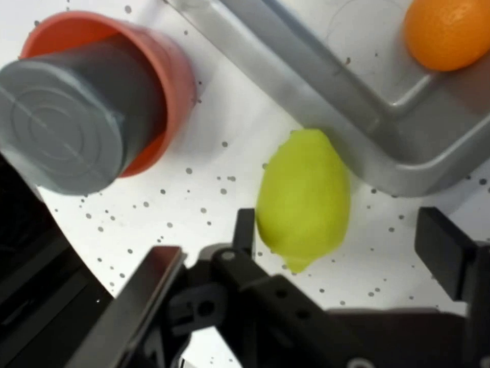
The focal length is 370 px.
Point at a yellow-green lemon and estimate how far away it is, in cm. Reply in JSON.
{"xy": [304, 196], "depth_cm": 14.1}
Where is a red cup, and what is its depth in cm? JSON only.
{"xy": [174, 86], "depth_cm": 13.2}
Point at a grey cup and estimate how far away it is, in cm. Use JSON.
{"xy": [57, 122], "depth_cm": 10.9}
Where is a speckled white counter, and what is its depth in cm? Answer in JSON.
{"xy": [154, 225], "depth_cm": 20.1}
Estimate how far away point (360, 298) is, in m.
0.196
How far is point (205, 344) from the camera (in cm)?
22.0
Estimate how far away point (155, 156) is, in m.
0.136
